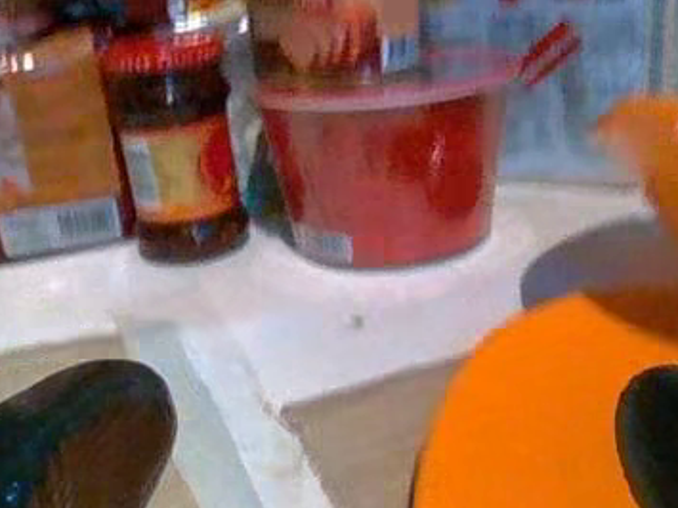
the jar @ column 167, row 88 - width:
5.2 centimeters
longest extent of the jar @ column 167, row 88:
11.2 centimeters
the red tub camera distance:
35.1 centimeters
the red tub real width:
10.7 centimeters
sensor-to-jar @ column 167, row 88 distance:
37.4 centimeters
